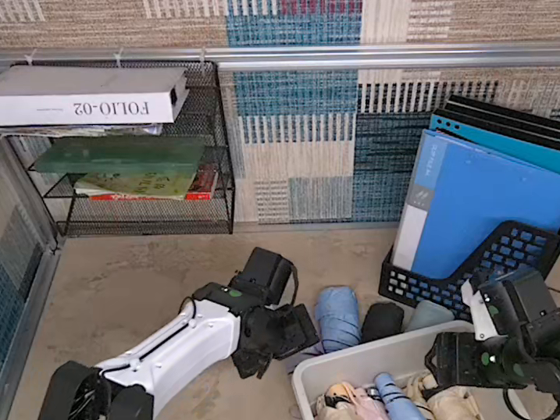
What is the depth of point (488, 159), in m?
0.899
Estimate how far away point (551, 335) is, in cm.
61.5
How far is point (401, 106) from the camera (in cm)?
106.6
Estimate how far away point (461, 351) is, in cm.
71.9
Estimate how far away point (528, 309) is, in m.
0.609
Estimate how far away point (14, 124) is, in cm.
80.9
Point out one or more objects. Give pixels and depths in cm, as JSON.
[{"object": "black folded umbrella", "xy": [383, 318], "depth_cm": 106.3}, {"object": "black wire shelf rack", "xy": [172, 178], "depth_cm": 103.8}, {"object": "white folio box", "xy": [16, 94], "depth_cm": 81.1}, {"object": "green book on shelf", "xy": [62, 154], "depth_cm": 99.4}, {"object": "grey green folded umbrella", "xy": [426, 313], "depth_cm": 105.1}]
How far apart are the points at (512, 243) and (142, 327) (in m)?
0.648
